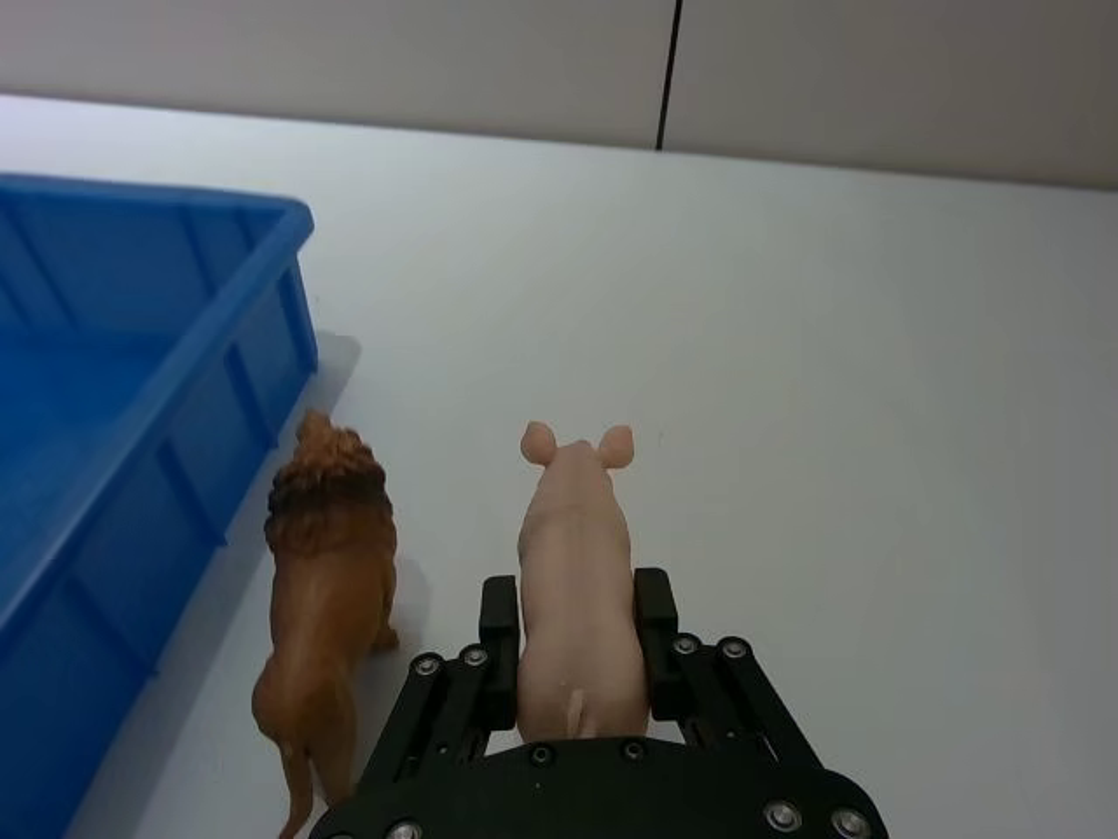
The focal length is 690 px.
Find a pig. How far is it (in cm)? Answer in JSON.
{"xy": [572, 577], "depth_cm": 15.8}
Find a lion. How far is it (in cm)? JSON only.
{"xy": [331, 561], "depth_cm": 17.1}
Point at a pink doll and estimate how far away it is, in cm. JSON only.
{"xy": [572, 525], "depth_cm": 16.7}
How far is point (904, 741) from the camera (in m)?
0.201
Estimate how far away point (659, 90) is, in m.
0.468
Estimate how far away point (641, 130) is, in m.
0.488
